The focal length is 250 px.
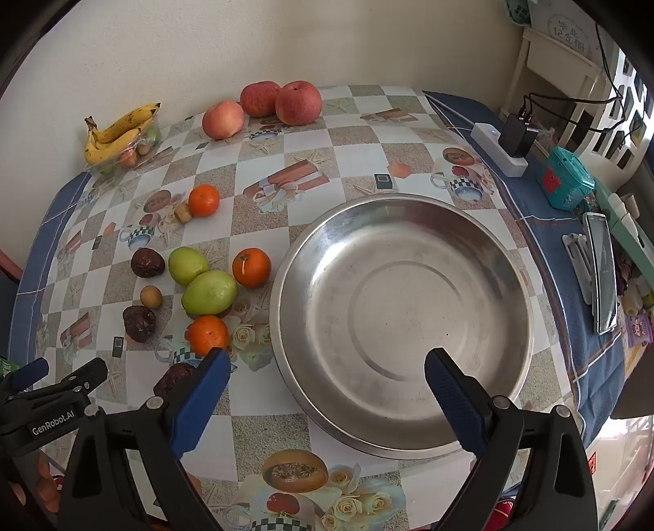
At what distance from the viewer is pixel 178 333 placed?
0.21 metres

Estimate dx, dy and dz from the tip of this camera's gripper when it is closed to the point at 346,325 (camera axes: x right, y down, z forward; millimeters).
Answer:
(17, 2, 81)

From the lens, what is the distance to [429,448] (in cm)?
13.4

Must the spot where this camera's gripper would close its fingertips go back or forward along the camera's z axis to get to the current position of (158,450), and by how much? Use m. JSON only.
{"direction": "back", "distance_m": 0.085}

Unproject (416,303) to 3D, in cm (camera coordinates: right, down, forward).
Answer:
(8.1, 2.1, 21.6)

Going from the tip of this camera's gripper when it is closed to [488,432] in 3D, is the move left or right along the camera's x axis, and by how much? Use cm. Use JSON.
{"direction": "right", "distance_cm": 4.7}

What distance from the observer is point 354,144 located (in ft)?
0.98

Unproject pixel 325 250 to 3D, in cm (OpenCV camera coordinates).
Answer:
(0.0, -2.8, 22.8)

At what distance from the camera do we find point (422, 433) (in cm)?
15.3

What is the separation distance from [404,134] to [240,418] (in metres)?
0.40

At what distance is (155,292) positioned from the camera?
0.698 feet

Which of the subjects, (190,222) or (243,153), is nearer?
(190,222)

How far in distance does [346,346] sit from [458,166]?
276mm

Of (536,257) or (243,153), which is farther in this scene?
(243,153)

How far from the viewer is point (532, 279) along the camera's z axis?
8.44 inches

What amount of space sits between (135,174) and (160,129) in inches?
6.61

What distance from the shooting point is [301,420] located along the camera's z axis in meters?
0.18

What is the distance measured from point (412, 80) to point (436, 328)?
52.2 cm

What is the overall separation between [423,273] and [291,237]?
135 millimetres

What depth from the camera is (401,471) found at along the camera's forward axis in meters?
0.15

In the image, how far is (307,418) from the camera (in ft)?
0.58

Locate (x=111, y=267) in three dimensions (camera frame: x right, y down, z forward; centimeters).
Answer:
(-29.4, -1.9, 25.1)

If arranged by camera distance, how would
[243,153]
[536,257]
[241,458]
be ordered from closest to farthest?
[241,458], [536,257], [243,153]

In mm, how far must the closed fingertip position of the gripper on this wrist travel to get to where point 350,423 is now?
72

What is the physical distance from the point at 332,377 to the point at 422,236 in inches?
6.34

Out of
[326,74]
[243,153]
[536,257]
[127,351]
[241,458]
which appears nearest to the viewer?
[241,458]

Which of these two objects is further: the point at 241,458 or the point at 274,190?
the point at 274,190
